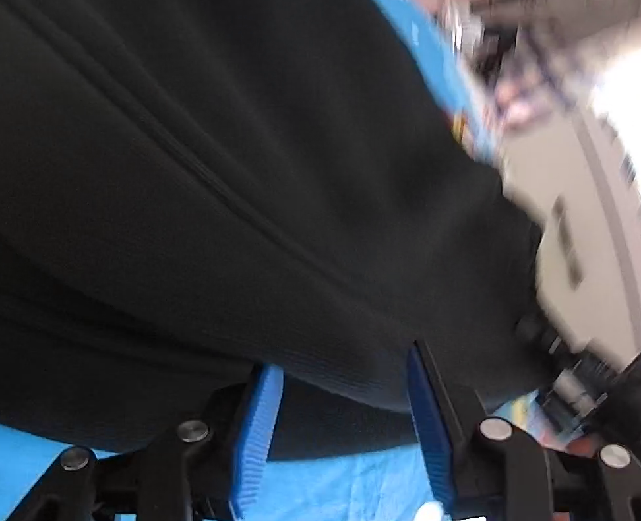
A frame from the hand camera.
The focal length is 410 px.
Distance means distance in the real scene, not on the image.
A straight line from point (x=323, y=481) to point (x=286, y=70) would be one hundred ninety-four millimetres long.
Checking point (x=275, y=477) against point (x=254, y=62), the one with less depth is point (x=275, y=477).
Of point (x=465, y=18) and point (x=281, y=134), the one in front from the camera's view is point (x=281, y=134).
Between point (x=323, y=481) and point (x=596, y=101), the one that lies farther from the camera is point (x=596, y=101).
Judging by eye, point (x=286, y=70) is one hundred eighty-five millimetres from the camera.
